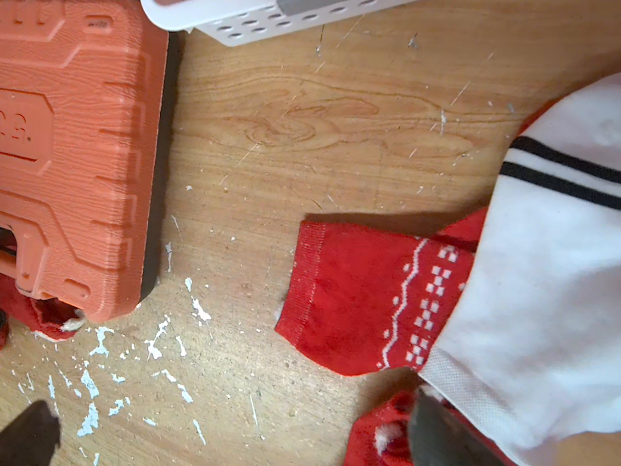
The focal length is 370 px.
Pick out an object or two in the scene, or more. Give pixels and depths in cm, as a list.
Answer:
- white sock (603, 287): 18.6 cm

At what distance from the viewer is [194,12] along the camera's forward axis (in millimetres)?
149

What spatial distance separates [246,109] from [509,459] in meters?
0.22

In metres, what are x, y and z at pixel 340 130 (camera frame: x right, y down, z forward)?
(0.015, -0.058, 0.228)

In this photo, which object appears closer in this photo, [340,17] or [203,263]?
[340,17]

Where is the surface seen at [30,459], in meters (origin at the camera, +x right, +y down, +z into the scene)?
(-0.064, 0.048, 0.076)

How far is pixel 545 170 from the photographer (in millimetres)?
193

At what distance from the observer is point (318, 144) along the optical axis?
232 mm

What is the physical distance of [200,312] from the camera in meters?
0.27

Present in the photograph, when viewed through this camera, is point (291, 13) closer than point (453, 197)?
Yes

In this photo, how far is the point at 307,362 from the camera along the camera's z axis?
25.4 centimetres

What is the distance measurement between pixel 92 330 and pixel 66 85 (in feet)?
0.62

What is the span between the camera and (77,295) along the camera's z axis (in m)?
0.21

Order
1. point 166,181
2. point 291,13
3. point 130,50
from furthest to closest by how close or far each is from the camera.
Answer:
point 166,181 > point 130,50 > point 291,13

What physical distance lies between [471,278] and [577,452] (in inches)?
4.24

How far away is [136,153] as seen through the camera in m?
0.21

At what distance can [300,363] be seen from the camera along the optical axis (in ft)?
0.84

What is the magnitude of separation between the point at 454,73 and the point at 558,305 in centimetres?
11.5
